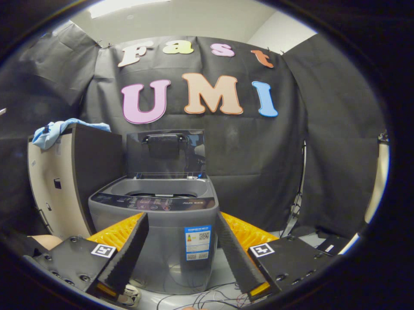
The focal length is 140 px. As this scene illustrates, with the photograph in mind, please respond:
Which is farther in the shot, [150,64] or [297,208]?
[297,208]

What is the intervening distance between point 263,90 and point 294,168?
629 mm

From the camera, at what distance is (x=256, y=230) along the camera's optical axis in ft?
0.322

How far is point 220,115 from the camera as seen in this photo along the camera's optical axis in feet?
2.432

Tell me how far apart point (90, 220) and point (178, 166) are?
1.374 feet

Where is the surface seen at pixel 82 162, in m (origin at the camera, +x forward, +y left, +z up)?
(0.275, 0.334, -0.018)

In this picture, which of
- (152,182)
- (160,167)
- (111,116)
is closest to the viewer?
(152,182)

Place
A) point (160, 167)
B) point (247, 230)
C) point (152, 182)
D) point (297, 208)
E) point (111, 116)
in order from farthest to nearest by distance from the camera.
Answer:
point (297, 208), point (111, 116), point (160, 167), point (152, 182), point (247, 230)

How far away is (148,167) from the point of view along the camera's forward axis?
0.577 meters

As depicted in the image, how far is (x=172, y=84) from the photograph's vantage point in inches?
26.99

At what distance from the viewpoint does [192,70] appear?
2.309 feet

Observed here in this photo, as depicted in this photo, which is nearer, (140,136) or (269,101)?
(140,136)

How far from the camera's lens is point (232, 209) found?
2.552ft

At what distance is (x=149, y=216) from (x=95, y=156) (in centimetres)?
28.6

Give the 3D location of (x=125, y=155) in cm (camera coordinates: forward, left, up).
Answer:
(61.3, 39.9, 0.2)

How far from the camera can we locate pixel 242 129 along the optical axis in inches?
30.17

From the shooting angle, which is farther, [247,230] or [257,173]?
[257,173]

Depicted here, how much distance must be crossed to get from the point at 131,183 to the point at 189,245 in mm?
374

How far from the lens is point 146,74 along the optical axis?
2.194ft

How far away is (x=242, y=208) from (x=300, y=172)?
1.745 feet

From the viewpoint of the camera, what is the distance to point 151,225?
0.261 meters

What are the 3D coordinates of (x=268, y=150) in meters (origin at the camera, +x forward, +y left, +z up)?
(0.790, -0.366, 0.031)

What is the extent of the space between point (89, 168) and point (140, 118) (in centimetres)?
46.3
